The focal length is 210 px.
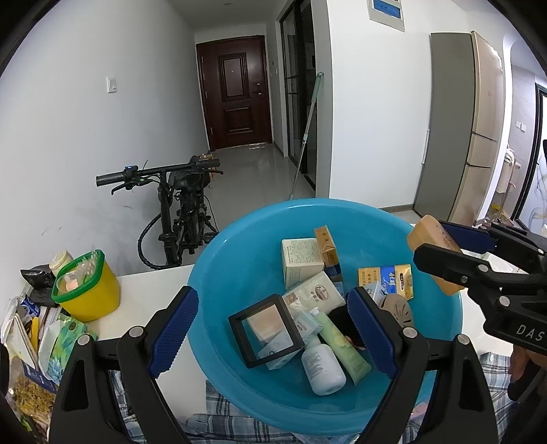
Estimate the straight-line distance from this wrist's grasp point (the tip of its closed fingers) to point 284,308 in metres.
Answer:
0.11

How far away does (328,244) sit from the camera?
289 millimetres

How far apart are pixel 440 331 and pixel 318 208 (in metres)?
0.27

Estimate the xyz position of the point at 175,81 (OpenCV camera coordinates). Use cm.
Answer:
(-105.9, -162.0, 165.7)

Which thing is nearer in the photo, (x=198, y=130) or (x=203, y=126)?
(x=198, y=130)

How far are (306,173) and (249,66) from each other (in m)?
2.39

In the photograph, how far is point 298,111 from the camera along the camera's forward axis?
2.26 metres

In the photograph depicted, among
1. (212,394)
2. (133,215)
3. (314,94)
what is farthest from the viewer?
(314,94)

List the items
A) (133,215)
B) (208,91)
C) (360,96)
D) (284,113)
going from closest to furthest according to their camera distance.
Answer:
1. (133,215)
2. (360,96)
3. (284,113)
4. (208,91)

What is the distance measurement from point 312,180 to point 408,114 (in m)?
1.31

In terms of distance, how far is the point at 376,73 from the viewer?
1.00m

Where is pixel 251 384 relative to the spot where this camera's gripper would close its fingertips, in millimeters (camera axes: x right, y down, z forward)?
(-21, 118, 37)

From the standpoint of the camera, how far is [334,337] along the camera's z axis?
0.749 ft

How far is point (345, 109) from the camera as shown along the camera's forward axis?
1171 mm

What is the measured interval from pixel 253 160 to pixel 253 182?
85.9 centimetres

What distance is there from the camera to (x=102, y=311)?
0.886 ft

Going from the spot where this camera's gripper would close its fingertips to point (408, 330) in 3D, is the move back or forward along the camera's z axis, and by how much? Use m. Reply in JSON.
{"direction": "back", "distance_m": 0.062}

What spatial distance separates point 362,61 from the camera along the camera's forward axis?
0.95 metres

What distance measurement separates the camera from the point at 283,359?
21.1 centimetres

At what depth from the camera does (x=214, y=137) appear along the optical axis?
3583 mm

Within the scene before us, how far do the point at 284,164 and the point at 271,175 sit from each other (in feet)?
1.35

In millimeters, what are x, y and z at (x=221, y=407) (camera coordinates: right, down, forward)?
(-63, 216, 181)

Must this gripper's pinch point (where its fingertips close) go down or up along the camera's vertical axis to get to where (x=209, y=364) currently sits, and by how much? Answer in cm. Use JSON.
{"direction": "down", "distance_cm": 8.4}

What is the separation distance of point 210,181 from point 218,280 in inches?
100.71

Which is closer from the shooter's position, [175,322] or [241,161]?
[175,322]

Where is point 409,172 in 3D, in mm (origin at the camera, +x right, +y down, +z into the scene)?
(1199, -508, 1510)

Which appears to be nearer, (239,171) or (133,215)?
(133,215)
